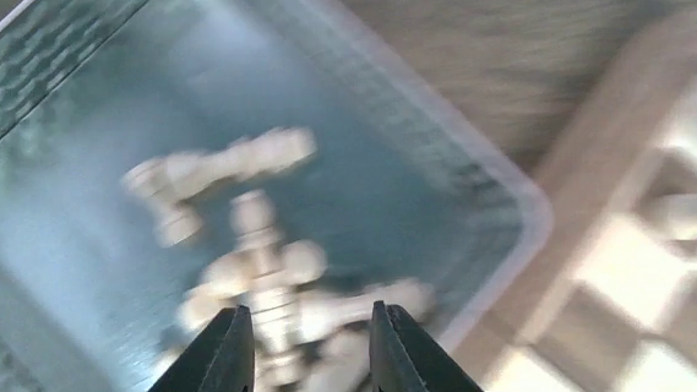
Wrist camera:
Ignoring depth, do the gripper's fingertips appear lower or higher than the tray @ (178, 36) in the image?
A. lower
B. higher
A

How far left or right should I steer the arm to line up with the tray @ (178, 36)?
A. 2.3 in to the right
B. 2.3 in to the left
B

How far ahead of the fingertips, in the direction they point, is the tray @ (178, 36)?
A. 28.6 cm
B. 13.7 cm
B

